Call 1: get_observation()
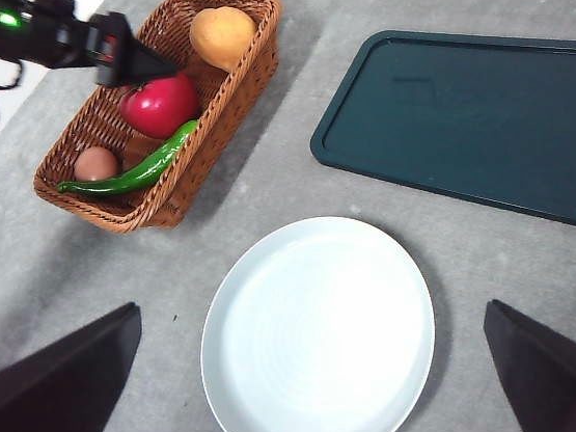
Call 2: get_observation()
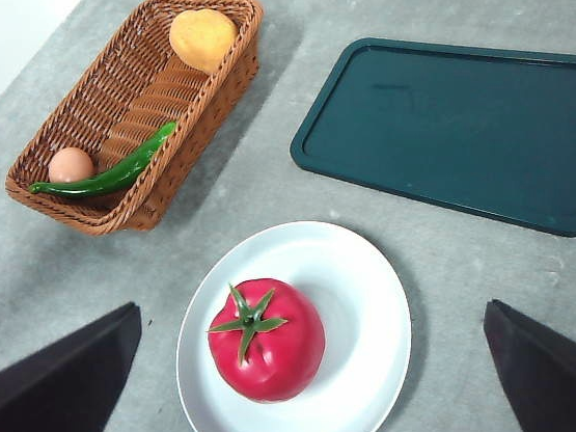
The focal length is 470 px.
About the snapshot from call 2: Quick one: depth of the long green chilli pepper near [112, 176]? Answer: 46.8 centimetres.
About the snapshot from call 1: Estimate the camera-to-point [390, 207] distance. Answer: Around 38.6 centimetres.
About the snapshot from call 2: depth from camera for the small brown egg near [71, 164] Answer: It's about 50.2 centimetres away.
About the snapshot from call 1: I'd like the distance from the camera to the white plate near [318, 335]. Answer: Its depth is about 35.8 centimetres.
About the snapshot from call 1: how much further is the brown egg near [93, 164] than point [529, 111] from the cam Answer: The brown egg near [93, 164] is 14.3 centimetres farther back.
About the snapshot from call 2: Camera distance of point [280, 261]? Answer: Close to 39.4 centimetres.
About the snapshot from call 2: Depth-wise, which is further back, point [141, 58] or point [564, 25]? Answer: Point [141, 58] is the more distant one.
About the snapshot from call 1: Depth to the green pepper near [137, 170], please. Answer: The depth is 47.8 centimetres.
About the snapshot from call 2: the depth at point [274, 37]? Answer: About 54.7 centimetres from the camera.
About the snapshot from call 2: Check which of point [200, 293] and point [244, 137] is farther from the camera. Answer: Point [244, 137] is the more distant one.
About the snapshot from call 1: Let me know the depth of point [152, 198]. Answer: Point [152, 198] sits about 42.0 centimetres away.
